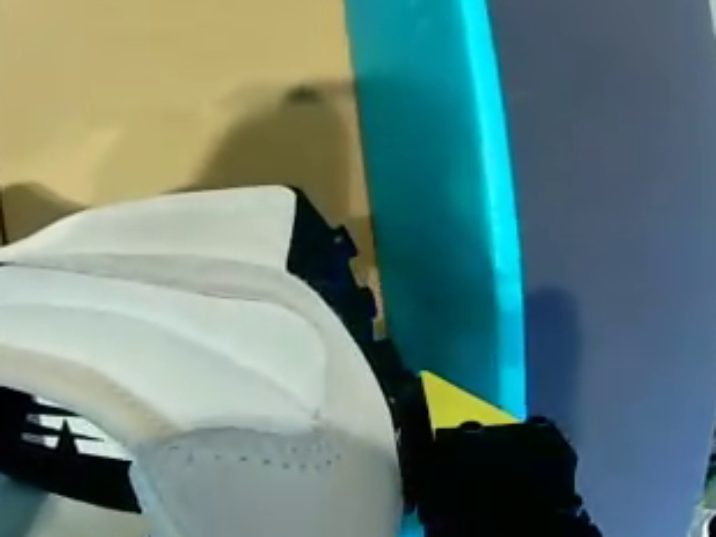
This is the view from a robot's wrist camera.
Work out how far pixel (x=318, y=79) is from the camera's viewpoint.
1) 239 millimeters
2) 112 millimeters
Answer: 1
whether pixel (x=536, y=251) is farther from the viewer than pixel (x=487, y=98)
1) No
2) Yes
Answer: 2
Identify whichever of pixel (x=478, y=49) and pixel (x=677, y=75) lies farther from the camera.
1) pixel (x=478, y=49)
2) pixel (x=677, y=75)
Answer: 2
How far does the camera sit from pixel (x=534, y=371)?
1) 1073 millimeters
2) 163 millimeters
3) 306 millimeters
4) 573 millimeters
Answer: 3
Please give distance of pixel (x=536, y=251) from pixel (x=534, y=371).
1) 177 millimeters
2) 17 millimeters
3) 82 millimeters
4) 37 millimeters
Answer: 3
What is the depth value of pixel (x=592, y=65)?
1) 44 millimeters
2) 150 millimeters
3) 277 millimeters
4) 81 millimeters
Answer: 3
